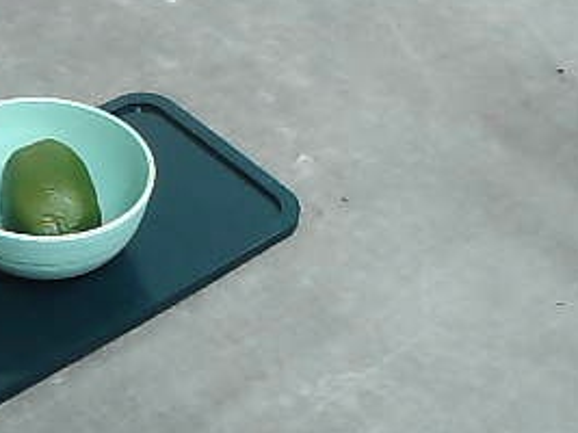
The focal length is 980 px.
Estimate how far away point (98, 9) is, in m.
0.758
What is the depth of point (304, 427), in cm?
51.4
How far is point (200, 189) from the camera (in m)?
0.627
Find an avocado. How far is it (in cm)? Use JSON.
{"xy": [44, 191], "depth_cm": 53.7}
